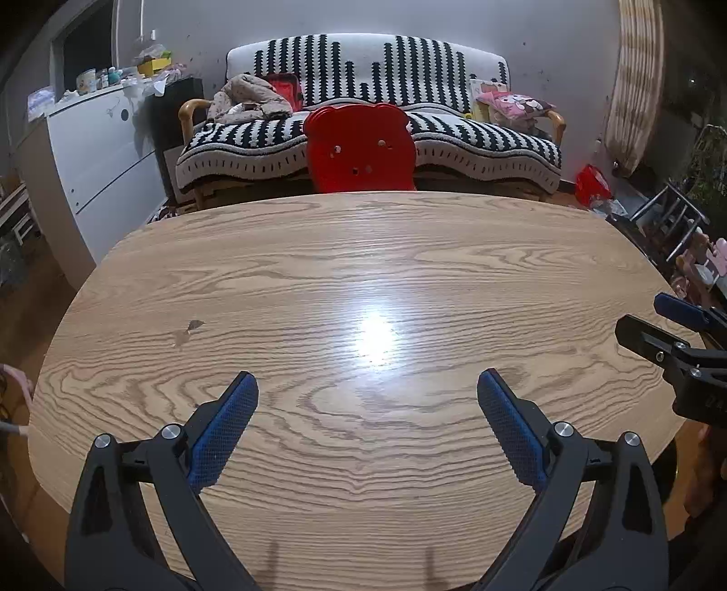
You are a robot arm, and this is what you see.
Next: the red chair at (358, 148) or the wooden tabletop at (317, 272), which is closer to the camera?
the wooden tabletop
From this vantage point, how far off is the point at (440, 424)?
199 millimeters
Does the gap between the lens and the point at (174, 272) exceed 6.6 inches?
yes
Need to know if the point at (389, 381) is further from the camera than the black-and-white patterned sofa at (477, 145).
no
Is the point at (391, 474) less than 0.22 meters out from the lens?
yes
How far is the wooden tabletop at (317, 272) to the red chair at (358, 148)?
541 millimeters
